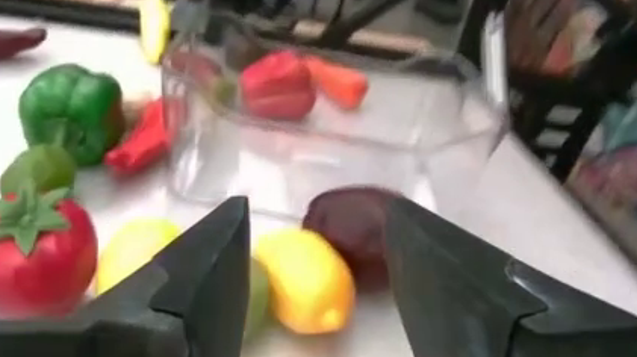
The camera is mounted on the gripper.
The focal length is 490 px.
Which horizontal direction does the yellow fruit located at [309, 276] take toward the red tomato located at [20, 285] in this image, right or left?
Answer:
left
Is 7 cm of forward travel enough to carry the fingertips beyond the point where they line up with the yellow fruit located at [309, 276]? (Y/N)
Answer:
N
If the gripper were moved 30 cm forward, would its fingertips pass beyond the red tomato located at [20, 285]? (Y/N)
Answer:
Y
